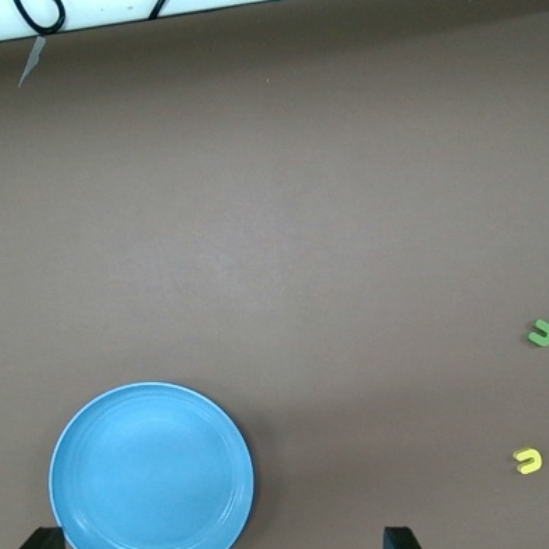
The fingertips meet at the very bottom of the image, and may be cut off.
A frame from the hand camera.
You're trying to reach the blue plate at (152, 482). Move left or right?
Going by the photo, left.

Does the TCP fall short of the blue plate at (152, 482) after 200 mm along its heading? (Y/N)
Y

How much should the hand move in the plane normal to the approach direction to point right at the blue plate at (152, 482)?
It's 99 mm left and 118 mm down.

